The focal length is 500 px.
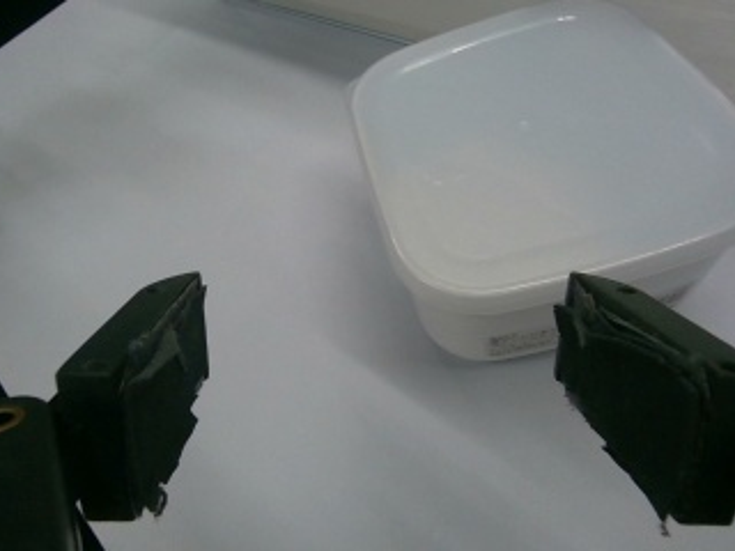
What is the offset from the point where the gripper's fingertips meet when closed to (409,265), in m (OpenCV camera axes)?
(0.010, -0.010, 0.042)

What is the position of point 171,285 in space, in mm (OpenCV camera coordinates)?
(-36, 2, 90)

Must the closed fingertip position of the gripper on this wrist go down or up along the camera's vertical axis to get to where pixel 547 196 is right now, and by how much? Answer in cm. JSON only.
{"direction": "up", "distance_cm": 3.1}

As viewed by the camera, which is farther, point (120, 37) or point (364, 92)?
point (120, 37)

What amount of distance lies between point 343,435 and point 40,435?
0.488 ft

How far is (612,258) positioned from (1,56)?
52.5 cm

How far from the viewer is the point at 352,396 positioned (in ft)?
0.674

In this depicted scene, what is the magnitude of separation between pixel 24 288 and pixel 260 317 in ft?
0.503

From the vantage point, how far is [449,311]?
0.153 metres

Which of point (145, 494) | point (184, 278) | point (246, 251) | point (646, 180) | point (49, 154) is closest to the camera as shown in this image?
point (145, 494)

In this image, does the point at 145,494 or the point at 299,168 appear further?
the point at 299,168

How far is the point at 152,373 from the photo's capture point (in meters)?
0.072

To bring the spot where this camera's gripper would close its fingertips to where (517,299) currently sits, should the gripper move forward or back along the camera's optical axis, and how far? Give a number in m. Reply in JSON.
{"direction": "forward", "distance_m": 0.034}

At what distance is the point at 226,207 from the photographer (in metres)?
0.275

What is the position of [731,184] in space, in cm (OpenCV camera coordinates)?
(10.3, -2.6, 14.6)

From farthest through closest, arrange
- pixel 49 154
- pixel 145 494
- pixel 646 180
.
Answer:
1. pixel 49 154
2. pixel 646 180
3. pixel 145 494

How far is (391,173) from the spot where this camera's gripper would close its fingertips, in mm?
75

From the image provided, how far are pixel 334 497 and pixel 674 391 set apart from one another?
14.5 centimetres

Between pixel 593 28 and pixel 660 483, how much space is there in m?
0.175

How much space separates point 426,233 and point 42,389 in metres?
0.208

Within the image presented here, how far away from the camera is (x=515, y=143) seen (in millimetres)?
170

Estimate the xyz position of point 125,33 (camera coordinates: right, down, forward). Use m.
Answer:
(-0.201, -0.201, 0.400)

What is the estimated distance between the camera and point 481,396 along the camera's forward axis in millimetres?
195

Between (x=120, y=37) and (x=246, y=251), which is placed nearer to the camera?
(x=246, y=251)

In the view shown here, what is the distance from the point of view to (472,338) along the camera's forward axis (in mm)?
172

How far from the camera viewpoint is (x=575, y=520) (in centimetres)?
16.8

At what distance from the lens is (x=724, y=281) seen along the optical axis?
199 millimetres
